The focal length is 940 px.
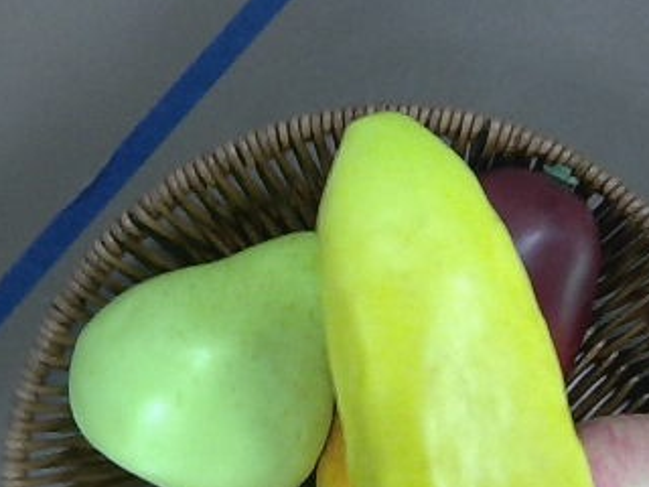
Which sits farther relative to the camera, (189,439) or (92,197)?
(92,197)

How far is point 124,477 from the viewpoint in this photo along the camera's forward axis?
313mm

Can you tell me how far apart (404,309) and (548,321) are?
0.402 feet

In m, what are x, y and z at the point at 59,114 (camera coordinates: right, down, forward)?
(-0.089, -0.044, 0.332)

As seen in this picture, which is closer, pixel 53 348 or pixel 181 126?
pixel 53 348

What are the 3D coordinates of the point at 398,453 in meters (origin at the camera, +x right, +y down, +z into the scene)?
(0.011, 0.030, 0.135)

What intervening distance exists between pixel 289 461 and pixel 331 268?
125 millimetres

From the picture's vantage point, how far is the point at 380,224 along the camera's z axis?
0.147 metres

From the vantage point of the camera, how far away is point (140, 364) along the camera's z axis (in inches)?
10.12

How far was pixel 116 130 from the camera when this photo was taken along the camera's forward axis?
330 millimetres

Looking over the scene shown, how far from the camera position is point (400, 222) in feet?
0.480

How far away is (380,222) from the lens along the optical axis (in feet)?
0.483

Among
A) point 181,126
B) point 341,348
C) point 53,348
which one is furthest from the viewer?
point 181,126

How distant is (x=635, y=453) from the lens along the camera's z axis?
251 mm

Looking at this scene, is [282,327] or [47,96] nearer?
[282,327]

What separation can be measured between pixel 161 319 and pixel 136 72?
0.344 ft

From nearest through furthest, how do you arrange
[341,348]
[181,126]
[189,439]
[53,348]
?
[341,348]
[189,439]
[53,348]
[181,126]

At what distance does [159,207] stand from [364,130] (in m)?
0.134

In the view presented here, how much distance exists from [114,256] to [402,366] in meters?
0.169

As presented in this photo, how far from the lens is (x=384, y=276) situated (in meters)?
0.143

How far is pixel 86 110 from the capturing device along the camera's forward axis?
33.1cm

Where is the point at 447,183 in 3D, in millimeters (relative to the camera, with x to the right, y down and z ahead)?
(20, -10, 154)
